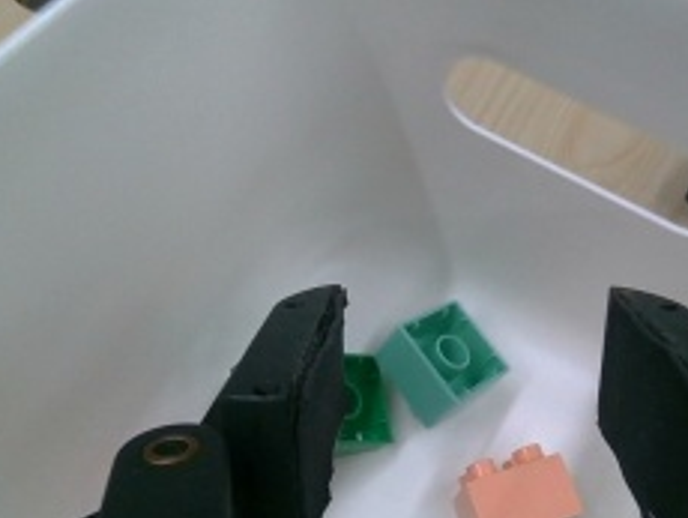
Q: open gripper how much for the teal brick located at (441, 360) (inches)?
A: About 1.3in
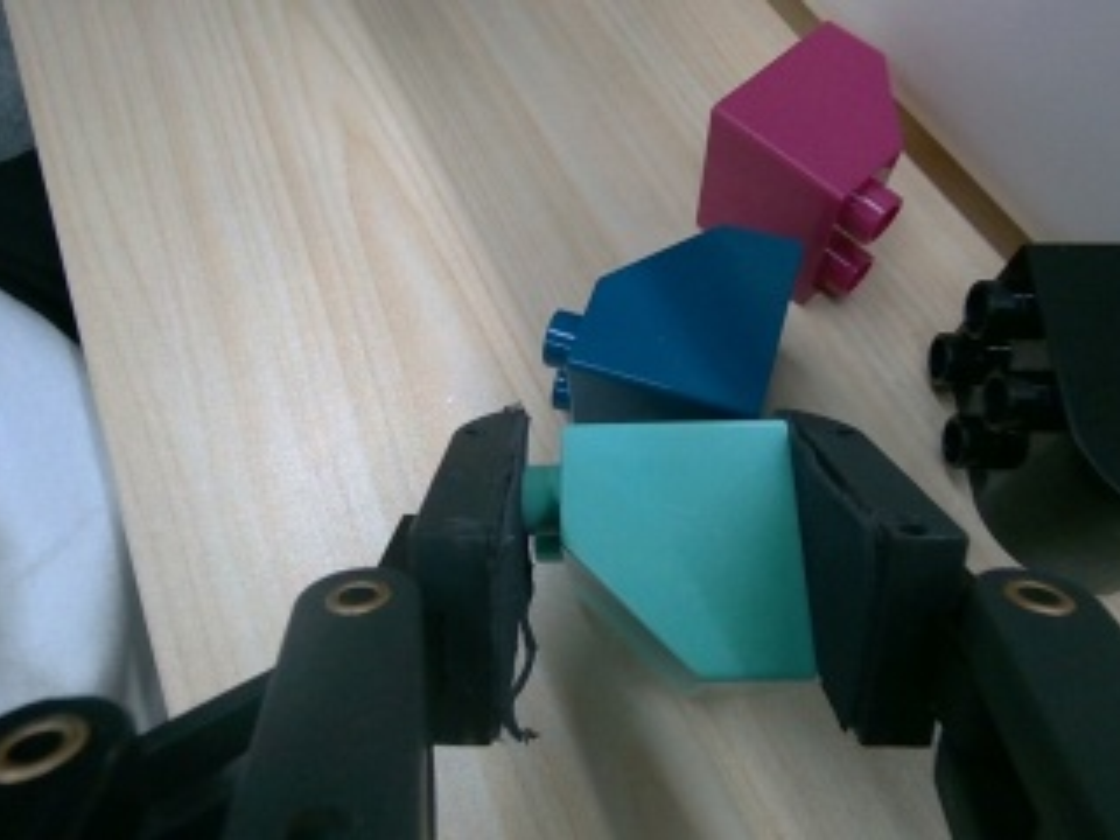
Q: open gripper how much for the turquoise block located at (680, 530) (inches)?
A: About 0.9in
